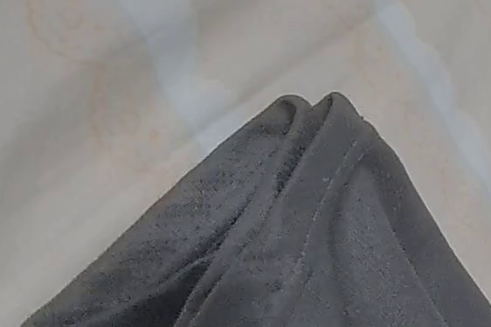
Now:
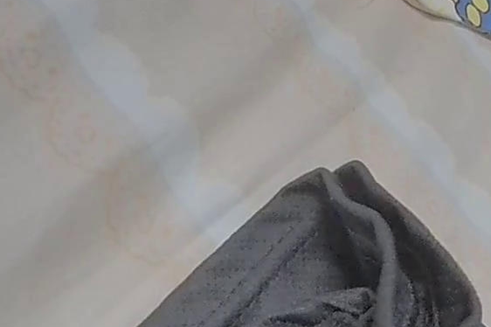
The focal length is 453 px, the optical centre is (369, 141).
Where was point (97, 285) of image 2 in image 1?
[75, 190]
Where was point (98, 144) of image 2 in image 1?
[85, 30]
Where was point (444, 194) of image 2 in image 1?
[440, 124]
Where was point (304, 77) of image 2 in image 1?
out of view
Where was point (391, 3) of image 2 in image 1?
out of view
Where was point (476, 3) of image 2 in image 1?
out of view
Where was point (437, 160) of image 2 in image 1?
[438, 87]
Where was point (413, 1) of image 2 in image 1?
out of view
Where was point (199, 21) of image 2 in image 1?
out of view
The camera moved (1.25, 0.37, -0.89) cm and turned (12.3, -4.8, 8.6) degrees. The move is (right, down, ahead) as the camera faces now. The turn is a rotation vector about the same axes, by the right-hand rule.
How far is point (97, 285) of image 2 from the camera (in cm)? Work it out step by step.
Same point in image 1: (75, 190)
Lens distortion: too large to triangulate
Depth by eye ≈ 9.5 cm
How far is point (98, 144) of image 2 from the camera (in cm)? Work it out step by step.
Same point in image 1: (85, 30)
Lens distortion: too large to triangulate
Depth by eye ≈ 10.9 cm
